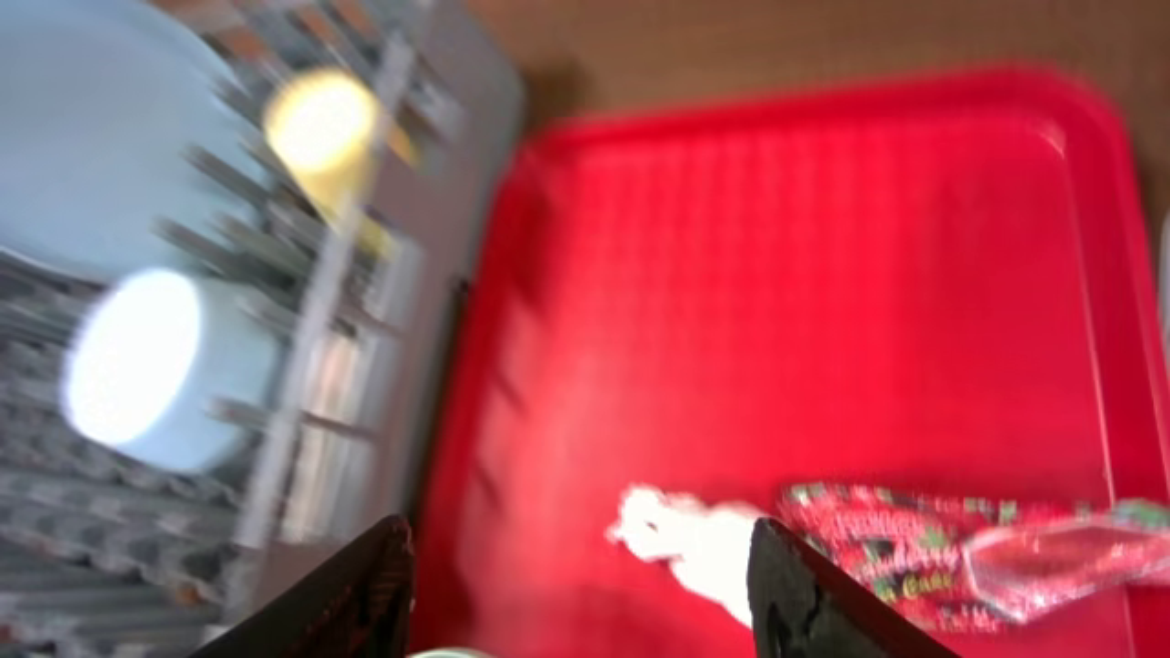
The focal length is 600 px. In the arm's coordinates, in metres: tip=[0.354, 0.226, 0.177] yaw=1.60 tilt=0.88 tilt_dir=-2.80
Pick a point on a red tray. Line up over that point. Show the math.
Red tray: at (814, 289)
Where the gripper would land: (720, 562)
Error right in the picture ≈ 0.050 m
Error up in the picture ≈ 0.123 m
Picture right, in the arm's axes = (cos(yaw), sin(yaw)) = (cos(1.60), sin(1.60)) = (-0.029, 1.000)
Picture up, in the arm's axes = (-sin(yaw), cos(yaw)) = (-1.000, -0.029)
Move = error right × picture right + error up × picture up = 0.050 × (-0.029, 1.000) + 0.123 × (-1.000, -0.029) = (-0.124, 0.046) m
New position = tip + move = (0.354, 0.226) + (-0.124, 0.046) = (0.230, 0.272) m
Distance to move = √((-0.124)² + 0.046²) = 0.132 m
Lined up before the move (within 0.02 m)? 0.132 ≥ 0.02, so no
